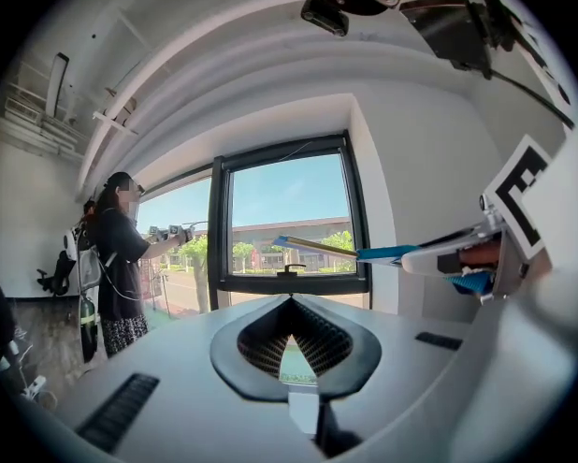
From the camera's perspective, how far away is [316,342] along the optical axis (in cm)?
7.7

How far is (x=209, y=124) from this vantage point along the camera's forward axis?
2.088 feet

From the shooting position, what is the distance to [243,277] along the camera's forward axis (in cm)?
82.7

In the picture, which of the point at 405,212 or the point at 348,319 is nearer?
the point at 348,319

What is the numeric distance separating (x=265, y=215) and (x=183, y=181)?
3.166 feet

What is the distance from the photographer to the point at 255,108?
1.871ft

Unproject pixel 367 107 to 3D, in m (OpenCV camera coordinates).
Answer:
(0.358, -0.565, 0.463)

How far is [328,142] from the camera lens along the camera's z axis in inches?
29.81

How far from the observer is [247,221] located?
932mm

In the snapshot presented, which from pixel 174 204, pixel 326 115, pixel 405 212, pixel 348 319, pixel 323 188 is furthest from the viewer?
pixel 174 204

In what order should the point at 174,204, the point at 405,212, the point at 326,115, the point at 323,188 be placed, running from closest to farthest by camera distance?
the point at 405,212 < the point at 326,115 < the point at 323,188 < the point at 174,204

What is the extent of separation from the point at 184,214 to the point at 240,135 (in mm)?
886

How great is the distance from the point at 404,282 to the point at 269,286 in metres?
0.649

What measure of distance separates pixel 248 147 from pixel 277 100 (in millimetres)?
372

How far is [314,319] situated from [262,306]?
0.034 m

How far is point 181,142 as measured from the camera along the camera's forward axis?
69.6 cm

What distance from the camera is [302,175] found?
2.848 feet

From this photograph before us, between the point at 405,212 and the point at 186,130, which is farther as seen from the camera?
the point at 186,130

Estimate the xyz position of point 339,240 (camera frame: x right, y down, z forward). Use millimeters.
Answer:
(297, 55, 795)

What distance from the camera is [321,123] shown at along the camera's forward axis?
644 mm

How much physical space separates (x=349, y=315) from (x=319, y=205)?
800 millimetres

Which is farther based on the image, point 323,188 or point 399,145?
point 323,188

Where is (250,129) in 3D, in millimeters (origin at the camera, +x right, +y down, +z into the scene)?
(-222, -583, 682)
